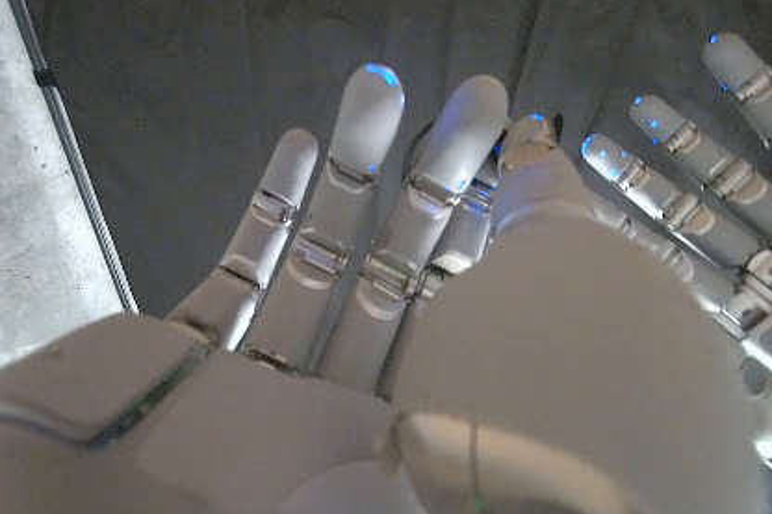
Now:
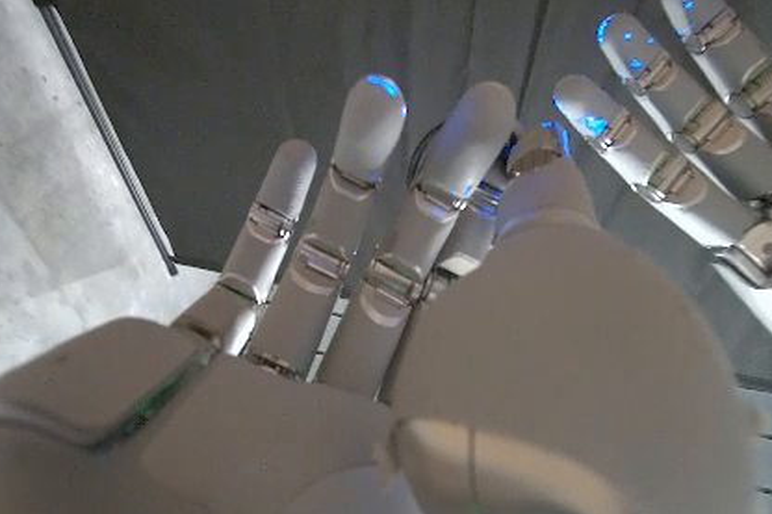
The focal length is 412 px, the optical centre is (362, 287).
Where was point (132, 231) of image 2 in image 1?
[101, 296]
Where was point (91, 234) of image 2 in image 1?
[58, 297]
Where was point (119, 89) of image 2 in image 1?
[107, 163]
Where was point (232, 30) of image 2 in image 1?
[219, 122]
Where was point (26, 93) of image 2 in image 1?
[14, 159]
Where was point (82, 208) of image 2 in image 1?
[52, 271]
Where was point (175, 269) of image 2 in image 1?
hidden
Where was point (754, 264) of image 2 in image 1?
moved
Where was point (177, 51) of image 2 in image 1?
[165, 134]
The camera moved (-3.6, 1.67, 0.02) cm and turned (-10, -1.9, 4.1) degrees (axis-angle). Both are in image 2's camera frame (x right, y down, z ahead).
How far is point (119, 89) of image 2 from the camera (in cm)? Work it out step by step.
Match in image 1: (107, 163)
Lens distortion: small, but non-square pixels can throw off triangulation
Depth by eye ≈ 76.2 cm
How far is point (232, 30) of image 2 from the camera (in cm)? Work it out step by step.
Match in image 1: (219, 122)
Lens distortion: small, but non-square pixels can throw off triangulation
Depth by eye ≈ 64.3 cm
